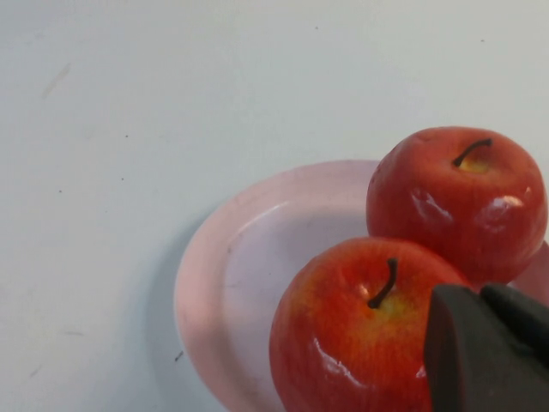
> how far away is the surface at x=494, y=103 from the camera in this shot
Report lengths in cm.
About 39.1 centimeters
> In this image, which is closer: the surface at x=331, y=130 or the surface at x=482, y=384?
The surface at x=482, y=384
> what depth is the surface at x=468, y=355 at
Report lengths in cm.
About 7.8 centimeters
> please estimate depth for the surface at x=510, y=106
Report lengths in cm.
About 38.7 centimeters
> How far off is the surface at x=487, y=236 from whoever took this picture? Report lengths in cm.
About 21.3 centimeters
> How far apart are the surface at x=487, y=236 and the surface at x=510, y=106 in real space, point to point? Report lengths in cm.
About 21.5 centimeters
